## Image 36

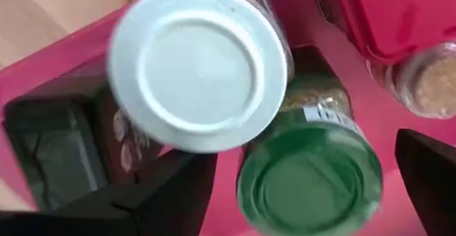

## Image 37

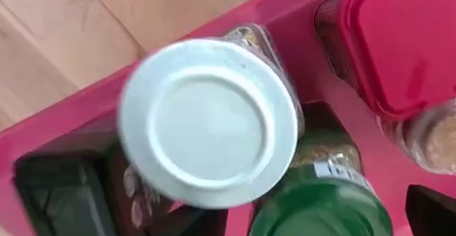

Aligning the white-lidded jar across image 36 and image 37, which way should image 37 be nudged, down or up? up
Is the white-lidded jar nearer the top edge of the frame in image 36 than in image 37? yes
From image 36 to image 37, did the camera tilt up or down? up
